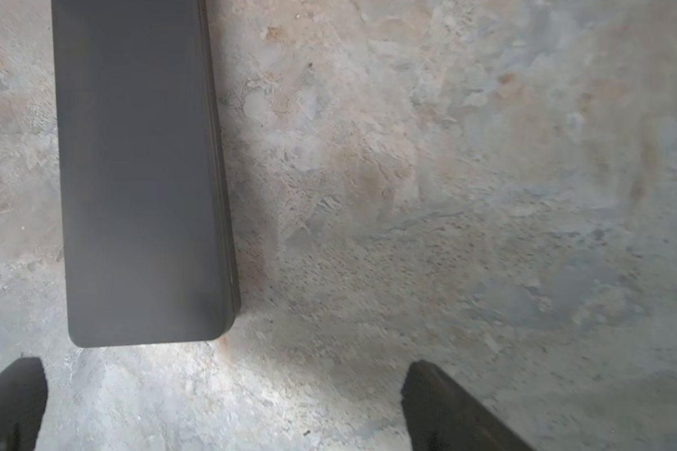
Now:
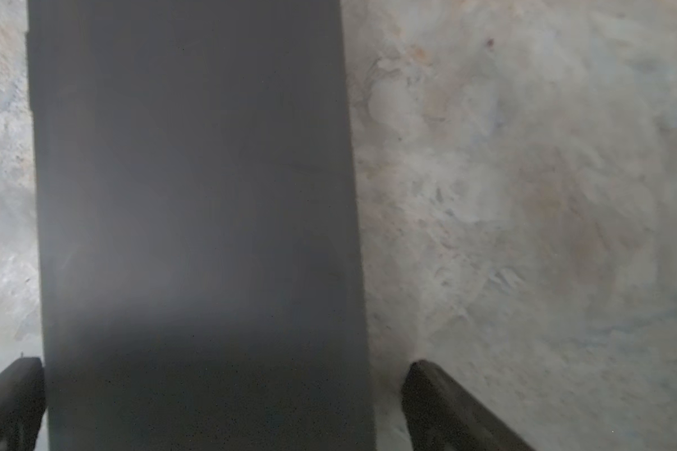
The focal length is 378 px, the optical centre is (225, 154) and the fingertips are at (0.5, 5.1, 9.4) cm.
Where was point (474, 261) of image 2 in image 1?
[308, 193]
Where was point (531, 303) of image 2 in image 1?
[343, 216]
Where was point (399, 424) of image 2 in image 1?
[269, 296]
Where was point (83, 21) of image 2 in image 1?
[85, 79]
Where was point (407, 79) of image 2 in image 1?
[264, 91]
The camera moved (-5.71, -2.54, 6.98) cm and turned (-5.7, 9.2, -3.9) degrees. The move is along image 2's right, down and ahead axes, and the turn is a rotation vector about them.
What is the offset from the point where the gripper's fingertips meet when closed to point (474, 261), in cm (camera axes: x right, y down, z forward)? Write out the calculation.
Match in image 1: (308, 193)
Lens distortion: small
Without the rotation = (308, 193) rotated by (5.7, -9.2, 3.9) degrees = (244, 158)
Disparity in x = 244 - 474 = -230 px
Pixels from centre = 244 - 225 = 19 px
Depth = (focal length * move right - pixels from centre * move ahead) / disparity = (378 * (-5.71) - 19 * 6.98) / (-230) = (-2158.38 - 132.62) / (-230) = -2291 / (-230) = 10.0 cm
Right of the camera ≈ 6.6 cm
Down from the camera ≈ 2.6 cm
Offset = (right, down, depth) - fingertips = (6.6, 2.6, 10.0) - (0.5, 5.1, 9.4) = (6.1, -2.5, 0.6) cm
Would closing now pinch that exact spot? no
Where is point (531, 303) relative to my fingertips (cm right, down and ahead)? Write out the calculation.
Match in image 1: (343, 216)
Lens distortion: small
Without the rotation = (343, 216) rotated by (5.7, -9.2, 3.9) degrees = (275, 182)
Disparity in x = 275 - 531 = -256 px
Pixels from centre = 275 - 225 = 50 px
Depth = (focal length * move right - pixels from centre * move ahead) / disparity = (378 * (-5.71) - 50 * 6.98) / (-256) = (-2158.38 - 349) / (-256) = -2507.38 / (-256) = 9.8 cm
Right of the camera ≈ 8.0 cm
Down from the camera ≈ 3.6 cm
Offset = (right, down, depth) - fingertips = (8.0, 3.6, 9.8) - (0.5, 5.1, 9.4) = (7.5, -1.5, 0.4) cm
Would closing now pinch that exact spot? no
